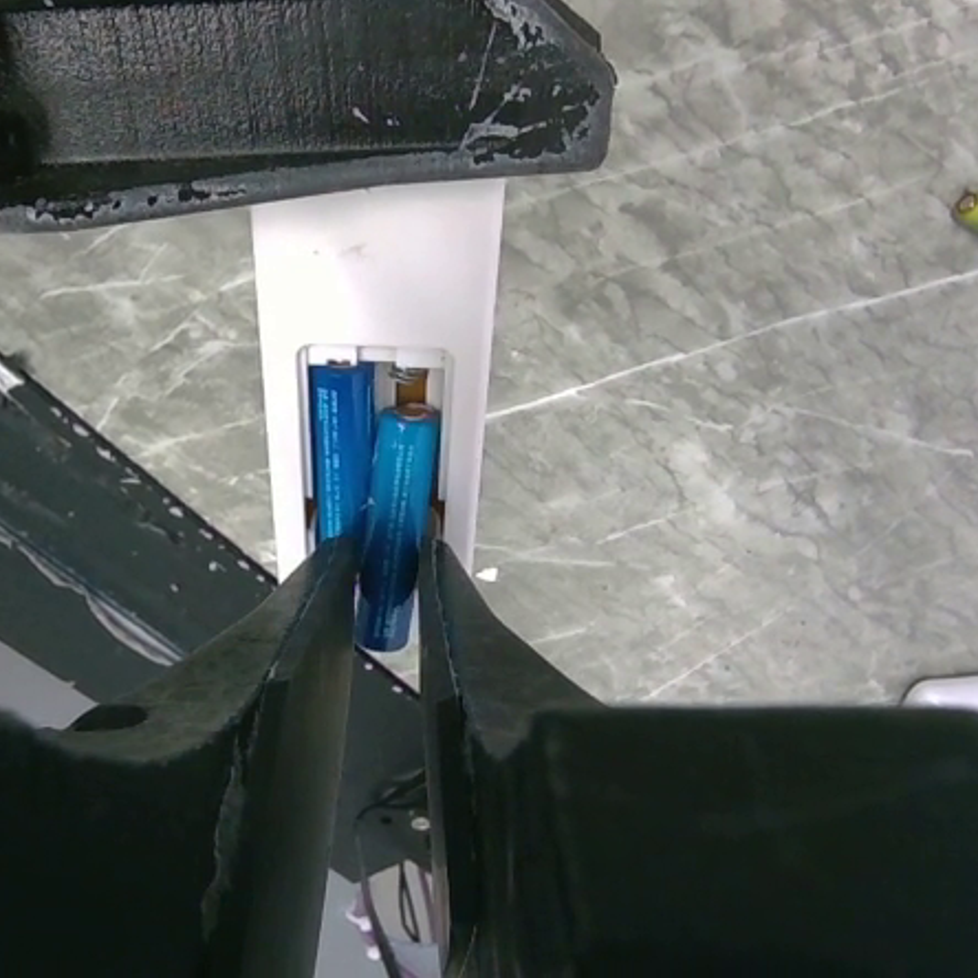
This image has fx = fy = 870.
The forward distance from the fingertips along the approach axis to the blue battery at pixel 408,428 is 0.4 inches.
The side offset from the fingertips to the blue battery at pixel 408,428 works out to 0.2 inches right.
